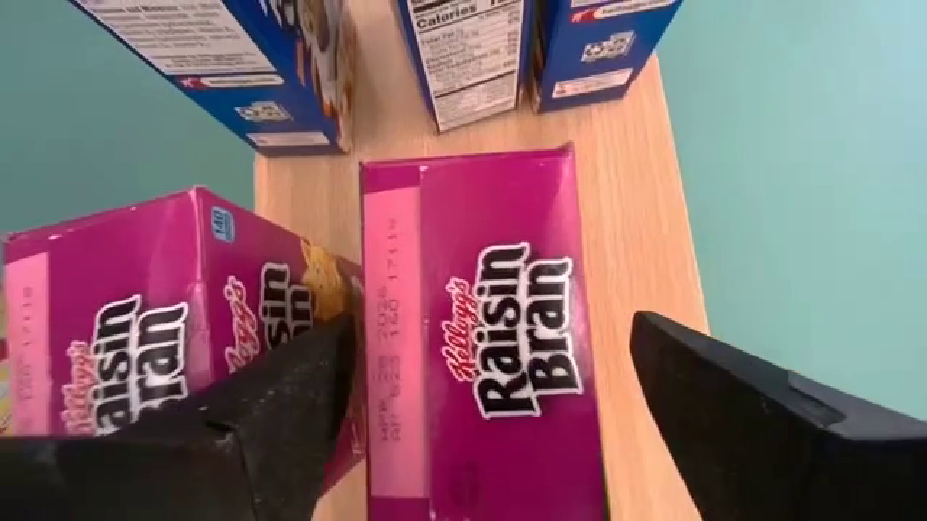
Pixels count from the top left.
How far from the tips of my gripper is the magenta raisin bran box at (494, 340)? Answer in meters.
0.018
